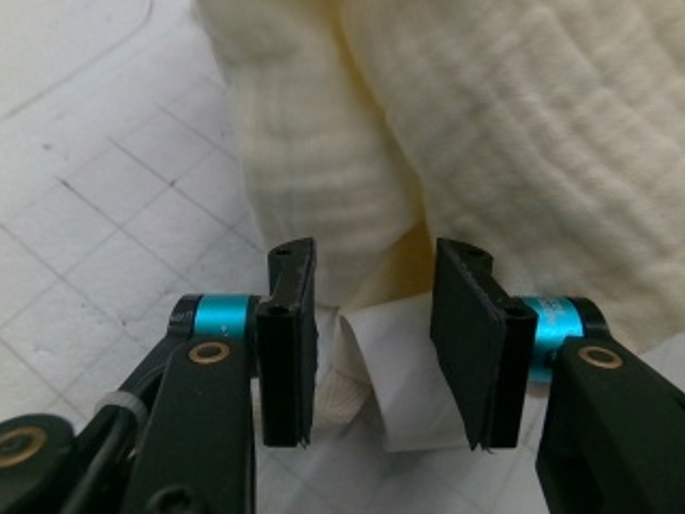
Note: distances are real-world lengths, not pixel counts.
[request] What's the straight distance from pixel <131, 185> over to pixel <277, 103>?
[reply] About 64 mm
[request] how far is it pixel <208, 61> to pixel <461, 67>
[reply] About 109 mm
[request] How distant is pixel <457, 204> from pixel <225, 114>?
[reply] About 97 mm
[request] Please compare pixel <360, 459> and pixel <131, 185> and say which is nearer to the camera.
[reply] Pixel <360, 459>
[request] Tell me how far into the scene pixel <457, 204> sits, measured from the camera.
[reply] About 96 mm
